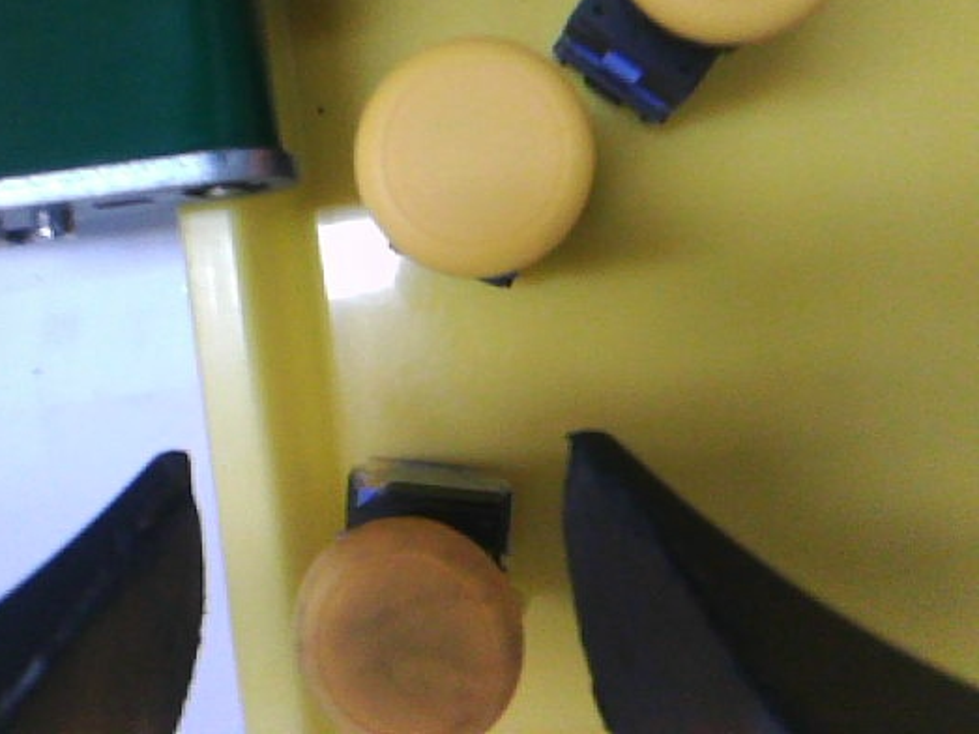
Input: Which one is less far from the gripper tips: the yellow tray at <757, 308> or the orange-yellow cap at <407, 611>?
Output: the orange-yellow cap
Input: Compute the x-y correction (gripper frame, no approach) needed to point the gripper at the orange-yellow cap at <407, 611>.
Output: right by 0.1 inches and down by 1.4 inches
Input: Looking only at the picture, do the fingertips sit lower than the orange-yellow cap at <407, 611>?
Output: no
